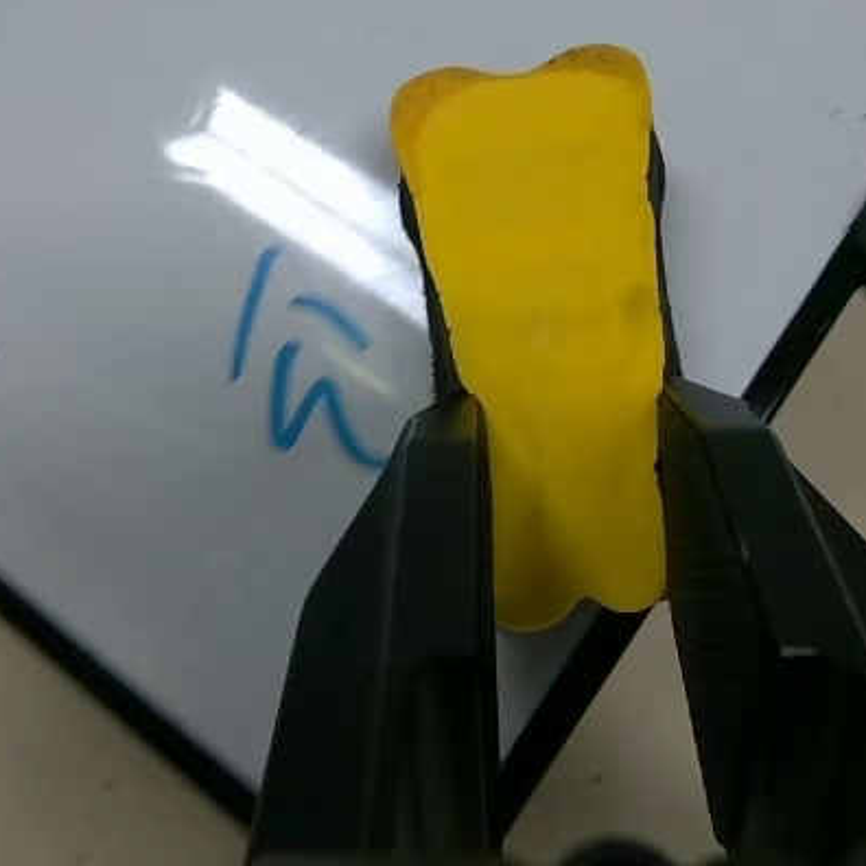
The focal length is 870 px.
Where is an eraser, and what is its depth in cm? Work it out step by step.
Pixel: (547, 372)
Endpoints: (515, 73), (585, 597)
Size in pixels = √((585 − 515)² + (597 − 73)²) = 529 px
Actual size ≈ 6.5 cm
Distance = focal length × actual size ÷ size in pixels = 870 × 6.5 ÷ 529 = 10.7 cm
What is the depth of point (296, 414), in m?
0.132
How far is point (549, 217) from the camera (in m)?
0.107
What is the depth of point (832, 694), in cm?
6.4
